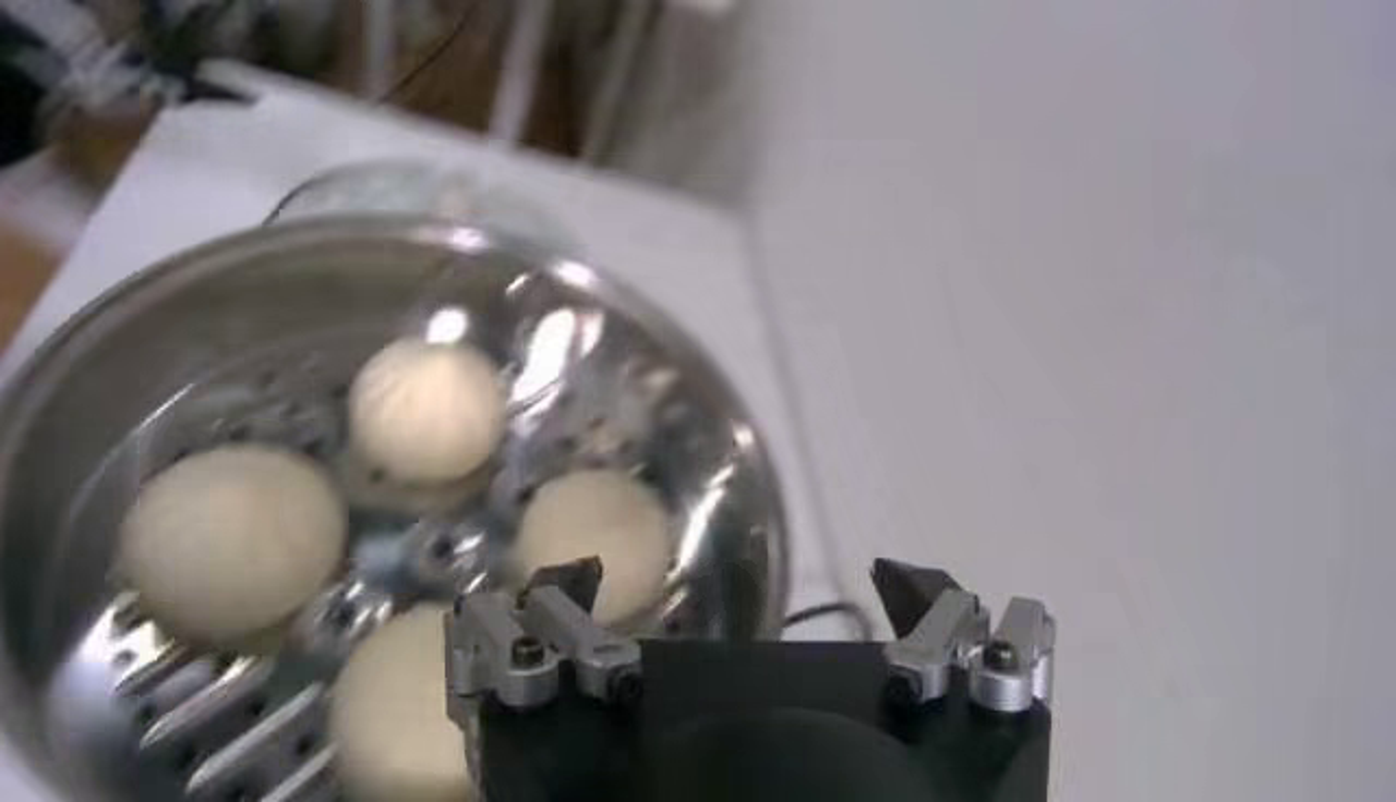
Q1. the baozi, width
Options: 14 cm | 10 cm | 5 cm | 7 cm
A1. 7 cm

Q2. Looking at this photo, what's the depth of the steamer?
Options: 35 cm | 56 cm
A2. 35 cm

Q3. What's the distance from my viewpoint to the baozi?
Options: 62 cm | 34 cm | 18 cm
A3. 34 cm

